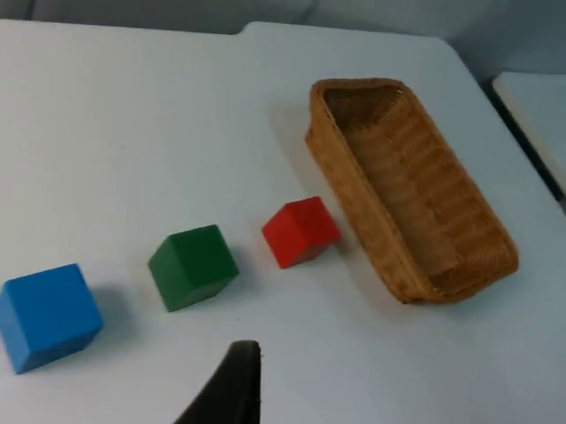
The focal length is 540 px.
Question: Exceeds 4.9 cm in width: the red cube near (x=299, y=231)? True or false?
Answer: True

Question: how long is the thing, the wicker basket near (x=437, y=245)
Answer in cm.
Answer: 29.9 cm

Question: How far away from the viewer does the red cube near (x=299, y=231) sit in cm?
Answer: 52.7 cm

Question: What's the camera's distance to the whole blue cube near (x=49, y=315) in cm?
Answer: 36.5 cm

